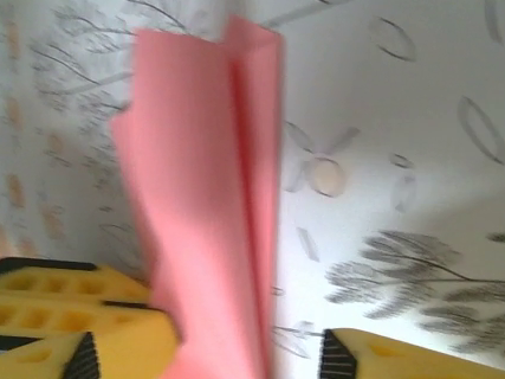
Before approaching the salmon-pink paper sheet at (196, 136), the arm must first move 0 centimeters left and 3 centimeters up.
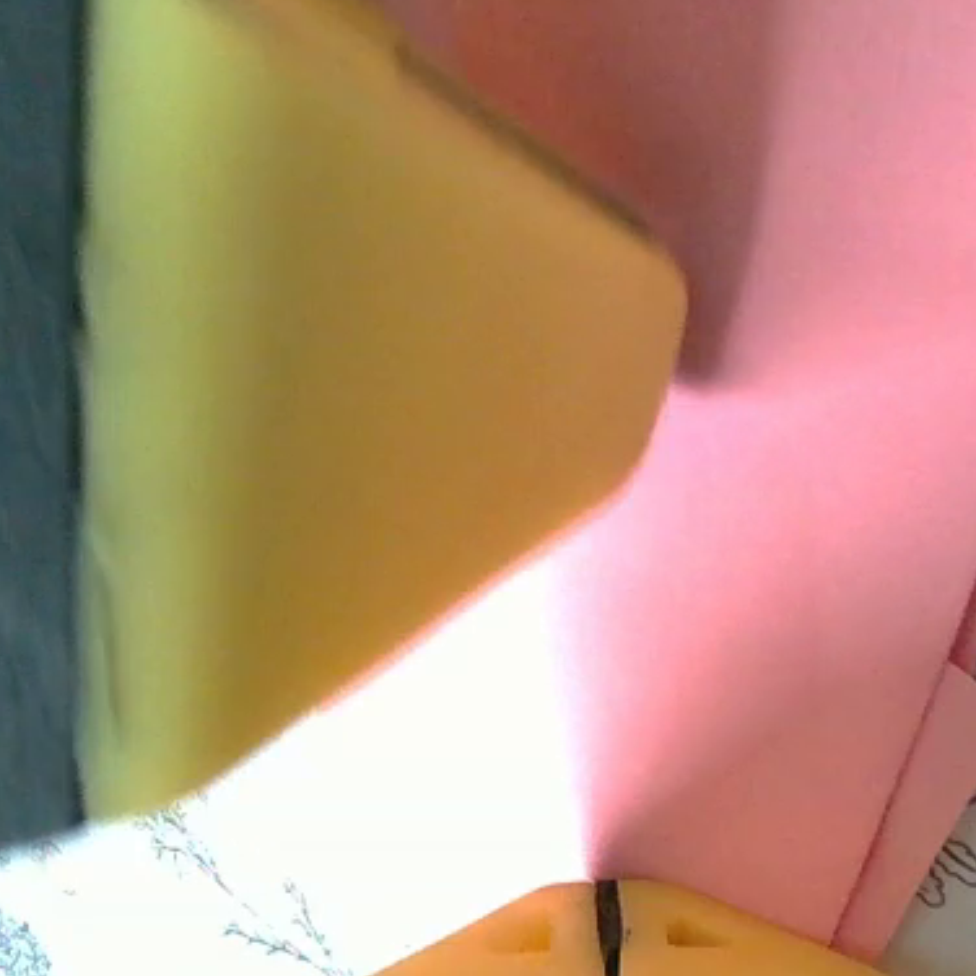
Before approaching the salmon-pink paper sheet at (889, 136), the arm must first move 2 centimeters right and 7 centimeters up.
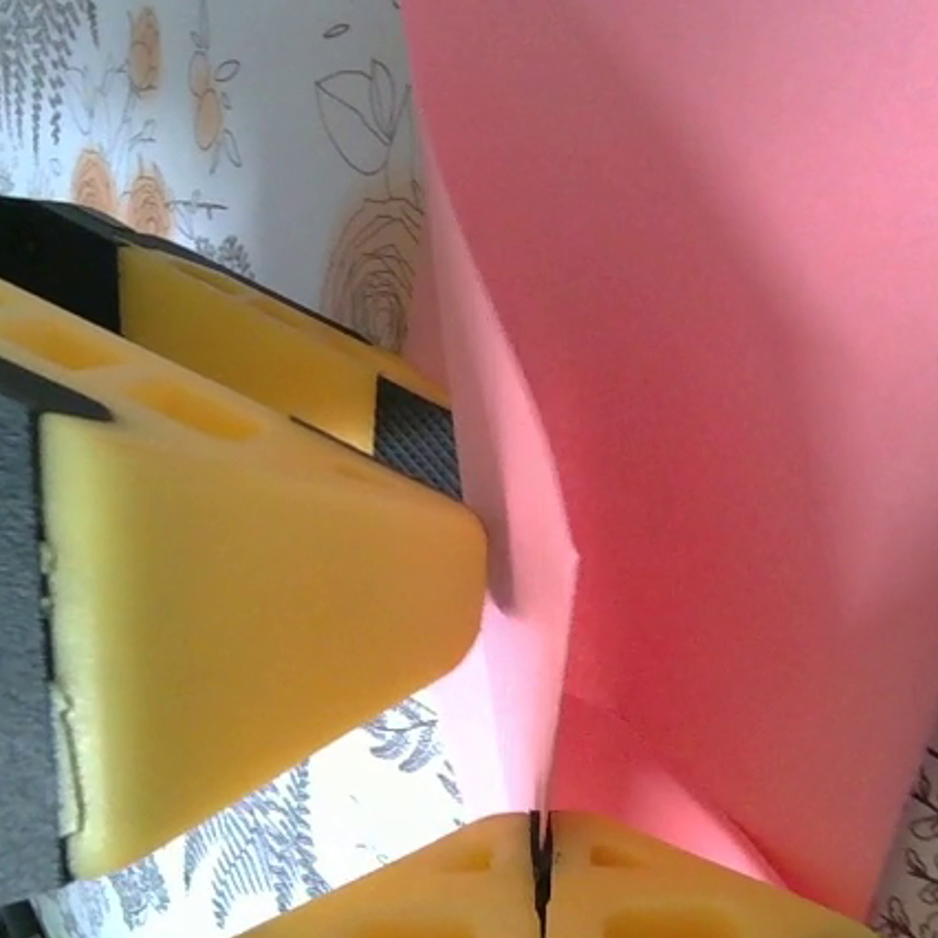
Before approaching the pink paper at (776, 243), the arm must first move 2 centimeters right and 6 centimeters up.
